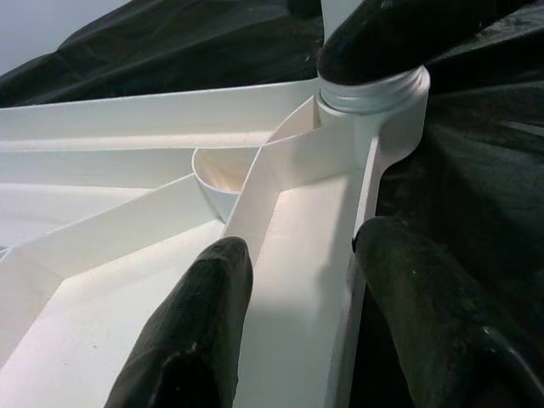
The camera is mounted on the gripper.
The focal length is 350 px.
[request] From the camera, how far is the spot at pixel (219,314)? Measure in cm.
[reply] 6.7 centimetres.
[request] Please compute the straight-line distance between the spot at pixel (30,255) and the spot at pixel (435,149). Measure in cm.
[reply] 19.8 centimetres.
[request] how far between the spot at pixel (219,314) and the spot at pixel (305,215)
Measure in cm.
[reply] 9.2 centimetres.
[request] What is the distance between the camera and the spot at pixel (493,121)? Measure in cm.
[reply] 15.7 centimetres.
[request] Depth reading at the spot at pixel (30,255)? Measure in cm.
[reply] 16.2 centimetres.
